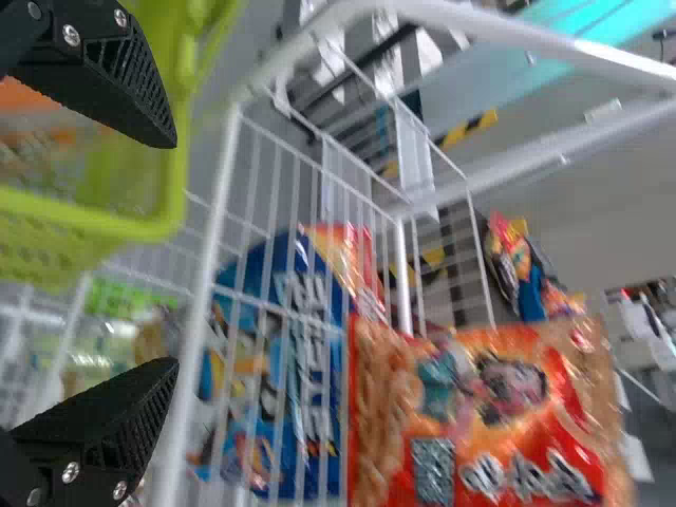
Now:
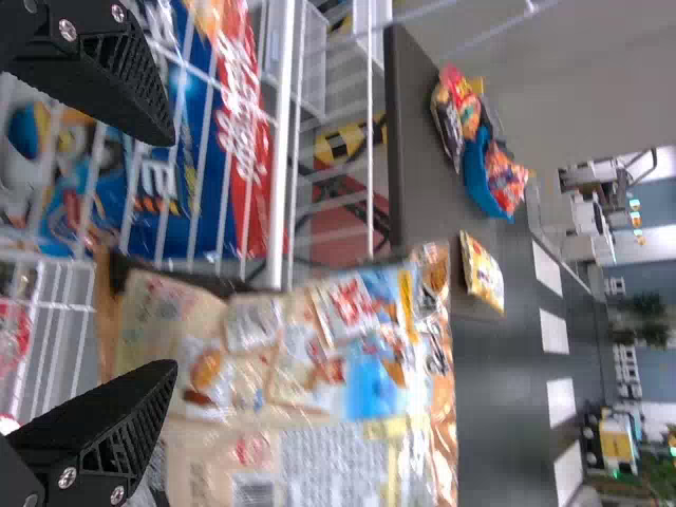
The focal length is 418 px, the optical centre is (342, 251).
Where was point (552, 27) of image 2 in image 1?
[585, 174]
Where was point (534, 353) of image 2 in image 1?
hidden
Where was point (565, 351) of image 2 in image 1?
[648, 477]
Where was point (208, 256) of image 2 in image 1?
hidden
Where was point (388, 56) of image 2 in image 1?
[443, 217]
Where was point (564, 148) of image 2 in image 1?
[613, 273]
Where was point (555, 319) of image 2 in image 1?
[627, 438]
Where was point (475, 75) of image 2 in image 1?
[517, 215]
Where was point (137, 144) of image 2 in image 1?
[301, 394]
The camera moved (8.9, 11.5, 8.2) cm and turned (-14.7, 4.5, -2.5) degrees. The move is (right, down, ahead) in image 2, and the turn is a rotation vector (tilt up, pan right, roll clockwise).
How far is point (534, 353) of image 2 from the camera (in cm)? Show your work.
In image 1: hidden, so can't triangulate
Depth ≈ 477.3 cm
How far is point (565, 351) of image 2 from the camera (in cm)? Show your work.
In image 1: (648, 477)
Lens distortion: small
With the camera's turn undone = (648, 477) rotated by (14.7, -4.5, 2.5) degrees = (568, 356)
Shift in y = 356 - 351 = 5 px, too small to triangulate
Depth ≈ 596.4 cm
